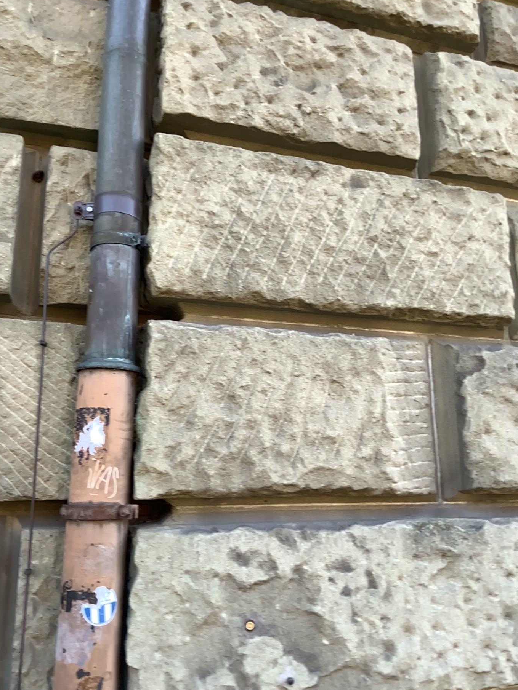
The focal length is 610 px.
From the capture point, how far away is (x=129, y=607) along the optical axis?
55.0 inches

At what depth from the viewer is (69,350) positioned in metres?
1.54

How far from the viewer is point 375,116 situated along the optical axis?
1882 mm

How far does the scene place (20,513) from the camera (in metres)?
1.49

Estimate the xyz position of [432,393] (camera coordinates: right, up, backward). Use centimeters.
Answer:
(53, -15, -185)

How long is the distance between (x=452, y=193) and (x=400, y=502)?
978 millimetres

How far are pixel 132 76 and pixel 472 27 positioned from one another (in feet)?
4.14

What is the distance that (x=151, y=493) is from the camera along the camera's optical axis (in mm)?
1450

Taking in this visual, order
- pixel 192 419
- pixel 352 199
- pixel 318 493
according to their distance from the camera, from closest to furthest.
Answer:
pixel 192 419
pixel 318 493
pixel 352 199

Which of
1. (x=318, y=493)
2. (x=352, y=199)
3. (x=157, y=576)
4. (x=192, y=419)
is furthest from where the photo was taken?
(x=352, y=199)

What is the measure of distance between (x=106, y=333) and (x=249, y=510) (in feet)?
1.92

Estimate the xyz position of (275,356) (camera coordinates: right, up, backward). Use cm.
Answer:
(4, -3, -158)

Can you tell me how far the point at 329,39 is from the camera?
1.87m

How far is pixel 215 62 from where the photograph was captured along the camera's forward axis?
67.8 inches

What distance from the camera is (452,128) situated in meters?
1.99

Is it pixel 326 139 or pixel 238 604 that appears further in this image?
pixel 326 139

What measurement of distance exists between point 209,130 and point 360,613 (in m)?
1.35

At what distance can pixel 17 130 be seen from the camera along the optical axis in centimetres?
168

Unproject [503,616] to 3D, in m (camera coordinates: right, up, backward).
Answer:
(0.66, -0.73, -1.65)

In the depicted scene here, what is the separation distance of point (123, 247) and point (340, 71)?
0.91 meters

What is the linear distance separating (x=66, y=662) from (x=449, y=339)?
4.49 feet

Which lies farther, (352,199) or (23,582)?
(352,199)

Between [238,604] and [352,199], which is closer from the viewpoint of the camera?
[238,604]
